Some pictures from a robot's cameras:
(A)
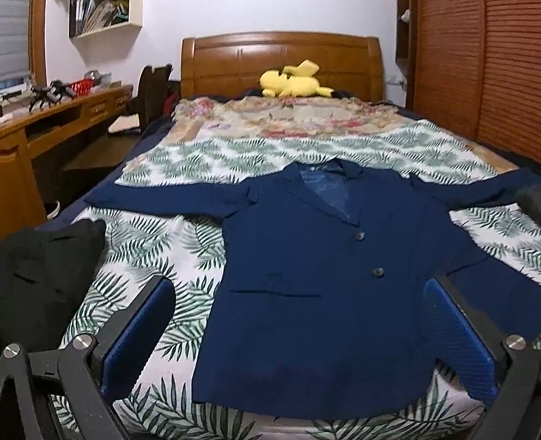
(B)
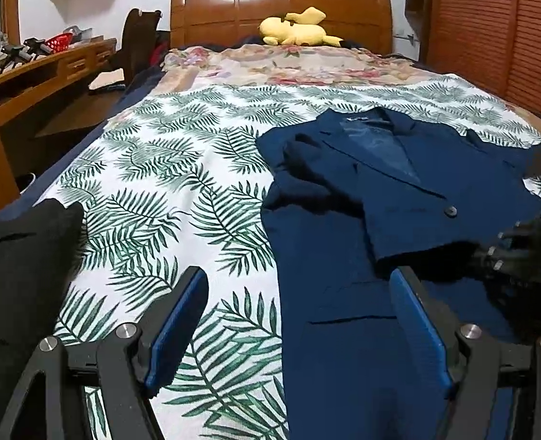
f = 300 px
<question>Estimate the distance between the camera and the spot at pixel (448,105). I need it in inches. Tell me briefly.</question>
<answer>29.3 in, roughly.</answer>
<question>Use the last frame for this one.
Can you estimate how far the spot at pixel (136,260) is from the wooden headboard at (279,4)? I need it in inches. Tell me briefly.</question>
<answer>Straight line: 68.5 in.</answer>
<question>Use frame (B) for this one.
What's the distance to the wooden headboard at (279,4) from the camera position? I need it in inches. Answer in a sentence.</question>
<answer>That's 56.0 in.</answer>
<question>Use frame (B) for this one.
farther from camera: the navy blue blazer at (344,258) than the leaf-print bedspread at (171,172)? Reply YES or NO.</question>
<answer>NO</answer>
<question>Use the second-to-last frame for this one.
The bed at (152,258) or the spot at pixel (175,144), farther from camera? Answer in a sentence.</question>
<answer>The farther one is the spot at pixel (175,144).</answer>
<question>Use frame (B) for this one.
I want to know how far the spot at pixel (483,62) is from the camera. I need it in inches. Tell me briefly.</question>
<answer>About 36.8 in from the camera.</answer>
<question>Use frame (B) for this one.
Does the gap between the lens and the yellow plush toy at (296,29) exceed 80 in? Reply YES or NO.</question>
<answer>NO</answer>
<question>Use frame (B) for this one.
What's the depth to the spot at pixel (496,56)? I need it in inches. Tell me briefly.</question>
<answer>33.2 in.</answer>
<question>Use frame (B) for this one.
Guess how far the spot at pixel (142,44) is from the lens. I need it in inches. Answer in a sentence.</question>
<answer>I'd say 41.9 in.</answer>
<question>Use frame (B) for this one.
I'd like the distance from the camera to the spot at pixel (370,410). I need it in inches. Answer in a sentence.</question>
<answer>It's 6.0 in away.</answer>
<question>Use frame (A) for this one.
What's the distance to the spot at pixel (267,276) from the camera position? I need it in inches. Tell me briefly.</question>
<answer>Depth: 16.4 in.</answer>
